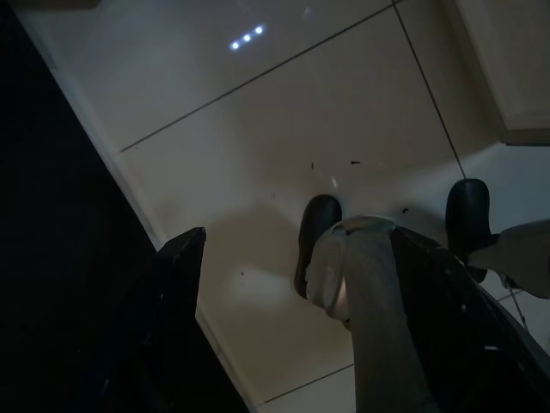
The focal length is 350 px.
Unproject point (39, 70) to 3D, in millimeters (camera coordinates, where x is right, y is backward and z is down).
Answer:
(-417, -610, -237)

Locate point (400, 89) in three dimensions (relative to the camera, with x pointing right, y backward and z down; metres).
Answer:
(0.213, -0.604, -0.201)

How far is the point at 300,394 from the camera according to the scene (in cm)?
69.0

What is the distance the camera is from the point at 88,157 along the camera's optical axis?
2.058 feet

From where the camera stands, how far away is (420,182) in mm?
625

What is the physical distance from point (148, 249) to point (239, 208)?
0.618ft

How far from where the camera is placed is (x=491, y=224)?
24.76 inches

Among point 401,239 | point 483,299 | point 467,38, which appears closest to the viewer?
point 483,299

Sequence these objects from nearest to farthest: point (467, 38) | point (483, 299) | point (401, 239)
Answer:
point (483, 299), point (401, 239), point (467, 38)

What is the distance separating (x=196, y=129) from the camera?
0.63 meters

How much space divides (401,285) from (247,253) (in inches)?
22.00

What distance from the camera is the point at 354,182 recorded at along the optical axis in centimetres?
63.3

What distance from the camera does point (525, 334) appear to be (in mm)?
84

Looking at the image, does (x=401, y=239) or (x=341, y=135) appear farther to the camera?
(x=341, y=135)

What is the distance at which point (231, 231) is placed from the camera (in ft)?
2.13

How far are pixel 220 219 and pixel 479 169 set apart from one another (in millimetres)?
470

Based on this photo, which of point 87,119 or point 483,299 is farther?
point 87,119

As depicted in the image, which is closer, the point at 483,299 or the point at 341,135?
the point at 483,299

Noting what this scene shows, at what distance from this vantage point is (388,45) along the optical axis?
59.4 cm

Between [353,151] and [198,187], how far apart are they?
289 mm

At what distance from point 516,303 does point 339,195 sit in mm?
380

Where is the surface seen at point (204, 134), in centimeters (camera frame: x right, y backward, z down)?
(-13.2, -63.2, -12.7)

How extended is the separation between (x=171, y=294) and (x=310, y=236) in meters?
0.54
